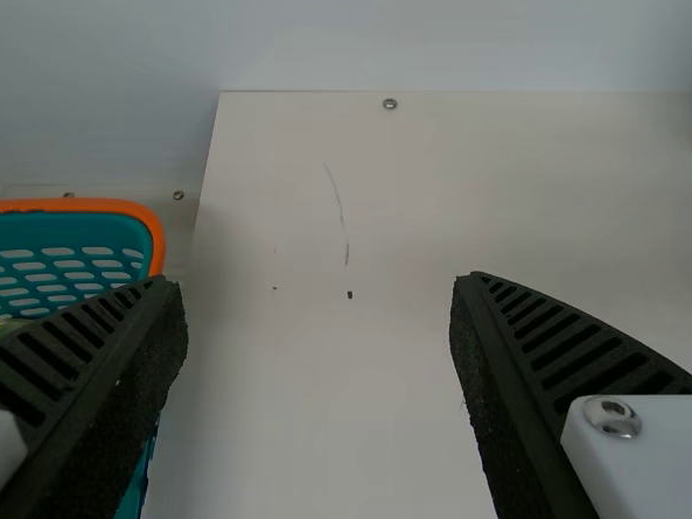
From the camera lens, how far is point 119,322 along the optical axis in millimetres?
98

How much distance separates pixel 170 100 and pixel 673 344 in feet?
1.620

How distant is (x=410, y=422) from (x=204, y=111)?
366 mm

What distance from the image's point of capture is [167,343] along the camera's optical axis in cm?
10.6

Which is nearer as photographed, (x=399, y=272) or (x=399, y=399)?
(x=399, y=399)

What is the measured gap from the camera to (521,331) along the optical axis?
9.1cm

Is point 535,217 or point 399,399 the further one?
point 535,217

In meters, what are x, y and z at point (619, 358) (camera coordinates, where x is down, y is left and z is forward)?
(0.017, -0.047, 0.078)

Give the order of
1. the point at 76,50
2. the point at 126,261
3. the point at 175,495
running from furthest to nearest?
the point at 76,50
the point at 126,261
the point at 175,495

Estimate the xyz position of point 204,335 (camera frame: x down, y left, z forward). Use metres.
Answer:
(0.055, 0.103, 0.334)

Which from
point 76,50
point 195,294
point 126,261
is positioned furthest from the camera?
point 76,50

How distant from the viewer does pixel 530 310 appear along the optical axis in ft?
0.318

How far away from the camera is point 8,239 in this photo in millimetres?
357

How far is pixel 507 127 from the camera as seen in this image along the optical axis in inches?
16.95

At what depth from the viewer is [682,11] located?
14.92 inches

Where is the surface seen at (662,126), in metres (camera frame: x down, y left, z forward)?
(-0.129, -0.307, 0.432)

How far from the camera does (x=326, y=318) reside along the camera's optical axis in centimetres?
34.0

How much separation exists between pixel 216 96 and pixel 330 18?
0.473ft

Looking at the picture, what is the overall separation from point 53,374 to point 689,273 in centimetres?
42.8

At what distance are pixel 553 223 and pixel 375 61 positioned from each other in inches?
8.64

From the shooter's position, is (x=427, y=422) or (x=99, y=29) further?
(x=99, y=29)

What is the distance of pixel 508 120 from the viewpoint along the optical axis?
0.434m

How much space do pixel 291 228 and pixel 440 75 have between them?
21.4cm
